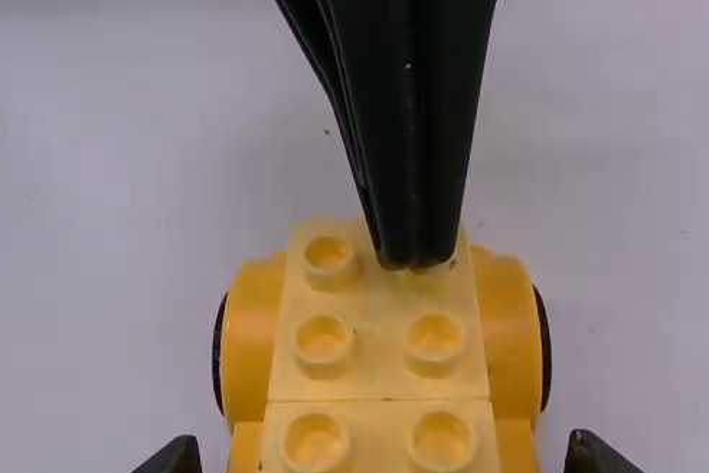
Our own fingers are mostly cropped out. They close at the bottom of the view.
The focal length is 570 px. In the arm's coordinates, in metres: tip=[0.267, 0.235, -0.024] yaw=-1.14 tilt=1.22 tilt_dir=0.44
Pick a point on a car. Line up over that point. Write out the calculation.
Car: pixel (258, 333)
Going straight down, the gripper lands at: (386, 466)
Error right in the image ≈ -0.022 m
Error up in the image ≈ 0.017 m
Image right, in the arm's axes = (cos(yaw), sin(yaw)) = (cos(-1.14), sin(-1.14)) = (0.418, -0.909)
Image up, in the arm's axes = (-sin(yaw), cos(yaw)) = (0.909, 0.418)
Move = error right × image right + error up × image up = -0.022 × (0.418, -0.909) + 0.017 × (0.909, 0.418) = (0.006, 0.027) m
Target = tip + move = (0.267, 0.235) + (0.006, 0.027) = (0.273, 0.262) m
Distance to move = √(0.006² + 0.027²) = 0.028 m
Lined up already (within 0.02 m)? 0.028 ≥ 0.02, so no
